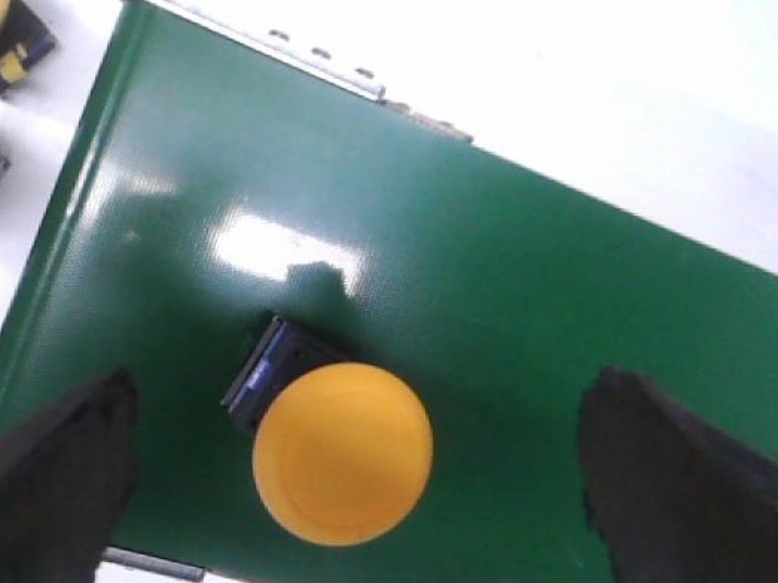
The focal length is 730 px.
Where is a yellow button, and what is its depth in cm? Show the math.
Position in the image: (342, 452)
Edges: (278, 522), (371, 366)
Apparent size = √((371 − 278)² + (522 − 366)²) = 182 px
True size ≈ 3.9 cm
Depth = focal length × true size / apparent size = 730 × 3.9 / 182 = 15.6 cm
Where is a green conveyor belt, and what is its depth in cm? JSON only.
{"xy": [510, 287], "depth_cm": 24.0}
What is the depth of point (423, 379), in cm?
23.6
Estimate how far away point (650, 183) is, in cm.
32.9
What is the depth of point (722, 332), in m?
0.260
